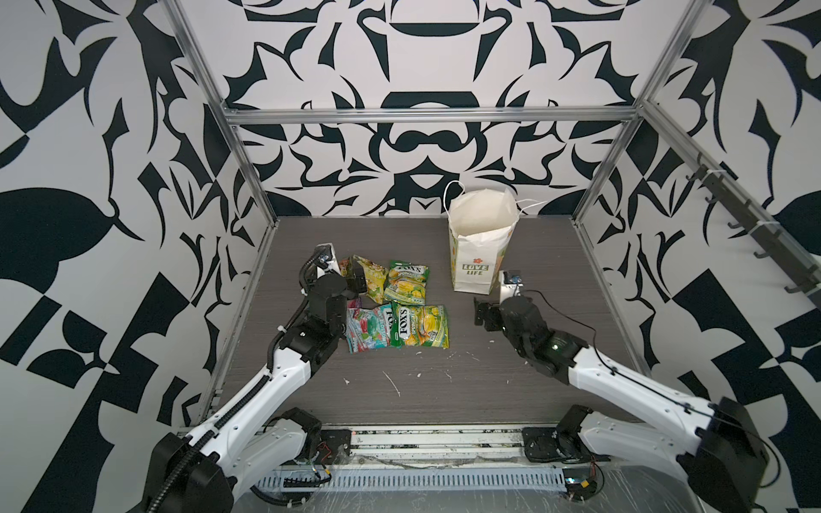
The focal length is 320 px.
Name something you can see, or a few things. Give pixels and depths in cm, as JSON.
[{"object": "white slotted cable duct", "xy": [468, 477], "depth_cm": 71.7}, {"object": "green circuit board", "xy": [578, 482], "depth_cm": 71.9}]
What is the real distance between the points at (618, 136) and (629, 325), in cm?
58.7
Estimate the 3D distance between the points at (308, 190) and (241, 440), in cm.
89.2
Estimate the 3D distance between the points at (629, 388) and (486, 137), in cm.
79.3
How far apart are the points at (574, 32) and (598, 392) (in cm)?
83.1
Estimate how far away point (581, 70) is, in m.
0.88
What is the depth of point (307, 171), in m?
1.13
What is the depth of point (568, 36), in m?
0.81
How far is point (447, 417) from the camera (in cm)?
79.9
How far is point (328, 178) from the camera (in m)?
1.15
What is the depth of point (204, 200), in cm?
89.0
